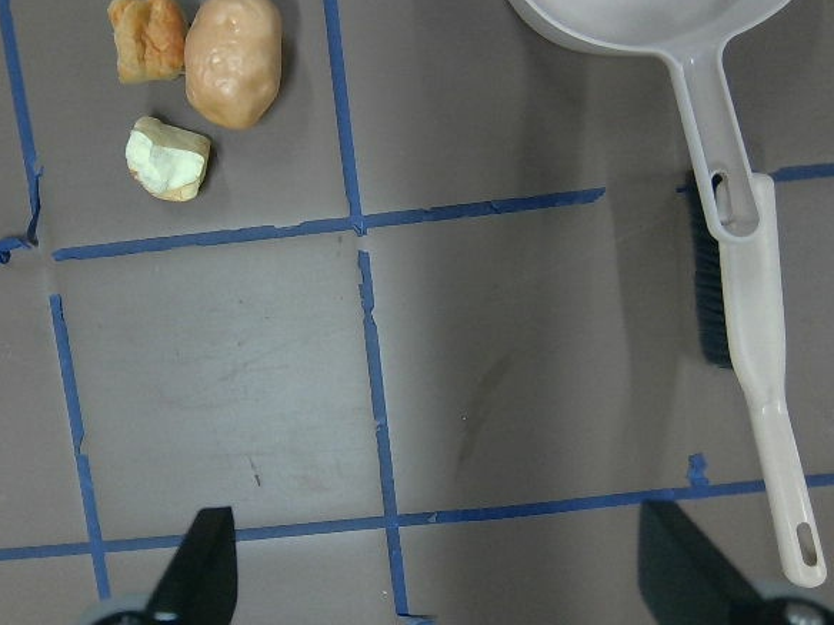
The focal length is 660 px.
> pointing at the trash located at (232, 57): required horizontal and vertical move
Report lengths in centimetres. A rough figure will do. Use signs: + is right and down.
(-11, -17)
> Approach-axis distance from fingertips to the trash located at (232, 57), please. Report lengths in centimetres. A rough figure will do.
29
